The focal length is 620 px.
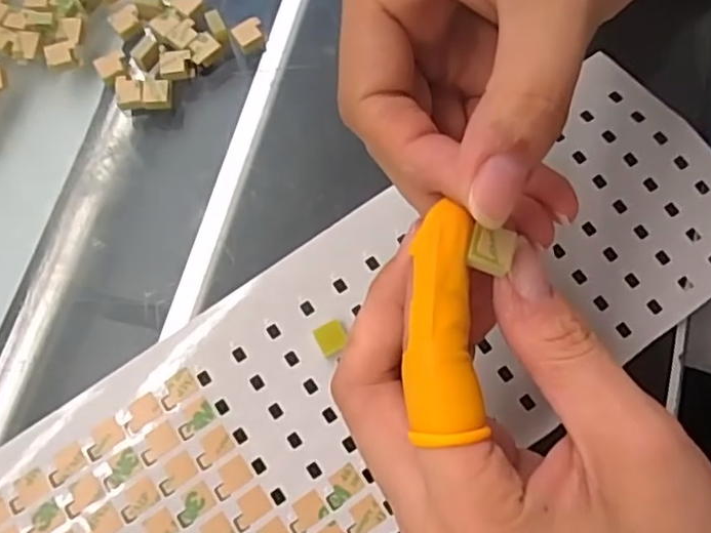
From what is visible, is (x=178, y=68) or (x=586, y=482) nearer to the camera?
(x=586, y=482)

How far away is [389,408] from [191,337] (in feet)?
0.324

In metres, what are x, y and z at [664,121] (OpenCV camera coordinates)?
(0.117, -0.055, 0.235)

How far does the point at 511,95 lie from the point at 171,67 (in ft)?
0.542

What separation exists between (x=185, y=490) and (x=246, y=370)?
44 millimetres

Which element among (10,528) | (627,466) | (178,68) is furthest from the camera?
(178,68)

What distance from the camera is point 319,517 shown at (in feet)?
0.670

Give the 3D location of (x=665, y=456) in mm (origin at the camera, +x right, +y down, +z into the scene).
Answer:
(67, 41, 134)

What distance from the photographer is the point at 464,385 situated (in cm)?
13.6

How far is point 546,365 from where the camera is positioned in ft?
0.474

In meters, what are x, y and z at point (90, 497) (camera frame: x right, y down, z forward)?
(-0.088, 0.077, 0.207)

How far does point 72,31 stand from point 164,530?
0.649 feet

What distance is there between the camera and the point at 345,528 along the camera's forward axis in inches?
7.99

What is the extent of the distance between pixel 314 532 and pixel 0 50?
22.6 centimetres

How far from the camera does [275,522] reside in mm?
204

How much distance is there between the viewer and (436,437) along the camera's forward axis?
134 mm

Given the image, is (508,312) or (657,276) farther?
(657,276)

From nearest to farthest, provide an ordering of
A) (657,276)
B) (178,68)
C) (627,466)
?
(627,466) → (657,276) → (178,68)

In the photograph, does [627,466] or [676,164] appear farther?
[676,164]

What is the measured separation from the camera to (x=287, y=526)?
0.204 meters

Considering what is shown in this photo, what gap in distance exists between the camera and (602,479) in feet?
0.446

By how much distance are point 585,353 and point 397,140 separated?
0.217 ft

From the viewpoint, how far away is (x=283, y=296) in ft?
0.742
